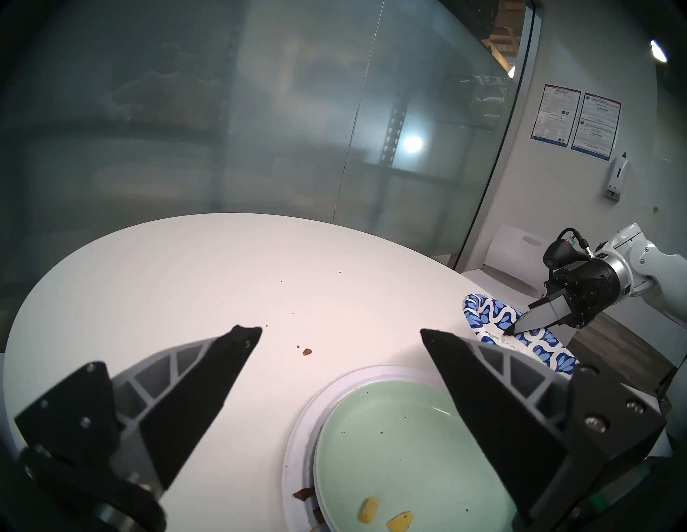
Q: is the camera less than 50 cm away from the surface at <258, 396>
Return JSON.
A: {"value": true}
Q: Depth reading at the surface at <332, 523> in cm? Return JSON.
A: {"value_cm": 14}
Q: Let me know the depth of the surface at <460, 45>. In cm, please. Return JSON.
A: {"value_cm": 108}
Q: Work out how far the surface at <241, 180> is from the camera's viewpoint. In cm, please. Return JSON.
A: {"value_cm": 84}
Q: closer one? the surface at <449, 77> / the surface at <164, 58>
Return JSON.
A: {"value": "surface at <164, 58>"}
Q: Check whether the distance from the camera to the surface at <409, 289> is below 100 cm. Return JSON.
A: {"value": true}
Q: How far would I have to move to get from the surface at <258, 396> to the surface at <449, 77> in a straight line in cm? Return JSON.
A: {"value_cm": 150}
